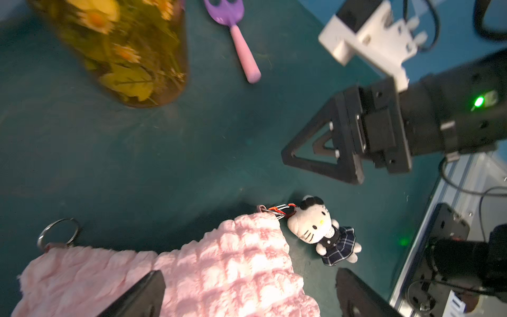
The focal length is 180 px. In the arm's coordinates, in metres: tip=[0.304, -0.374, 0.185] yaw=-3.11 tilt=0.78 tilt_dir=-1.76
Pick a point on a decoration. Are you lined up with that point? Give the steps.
Decoration: pixel (321, 230)
Where the gripper would land, going straight down: (232, 249)
Offset right in the picture ~ 0.128 m
Offset up in the picture ~ 0.014 m
Picture right, in the arm's axes = (cos(yaw), sin(yaw)) = (cos(-3.11), sin(-3.11)) = (-1.000, -0.032)
Picture up, in the arm's axes = (-sin(yaw), cos(yaw)) = (0.032, -1.000)
Move = offset right * picture right + offset up * picture up = 0.128 * (-1.000, -0.032) + 0.014 * (0.032, -1.000) = (-0.128, -0.018) m
Goal = tip + move = (0.304, -0.374) + (-0.128, -0.018) = (0.176, -0.392) m
Length of the move = sqrt((-0.128)**2 + (-0.018)**2) = 0.129 m
Lined up (within 0.02 m)? 0.129 >= 0.02, so no
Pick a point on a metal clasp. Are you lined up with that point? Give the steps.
Metal clasp: pixel (283, 211)
Where the gripper would land, going straight down: (232, 249)
Offset right in the picture ~ 0.087 m
Offset up in the picture ~ 0.039 m
Picture right, in the arm's axes = (cos(yaw), sin(yaw)) = (cos(-3.11), sin(-3.11)) = (-1.000, -0.032)
Picture up, in the arm's axes = (-sin(yaw), cos(yaw)) = (0.032, -1.000)
Move = offset right * picture right + offset up * picture up = 0.087 * (-1.000, -0.032) + 0.039 * (0.032, -1.000) = (-0.086, -0.042) m
Goal = tip + move = (0.304, -0.374) + (-0.086, -0.042) = (0.218, -0.416) m
Length of the move = sqrt((-0.086)**2 + (-0.042)**2) = 0.096 m
Lined up (within 0.02 m)? 0.096 >= 0.02, so no
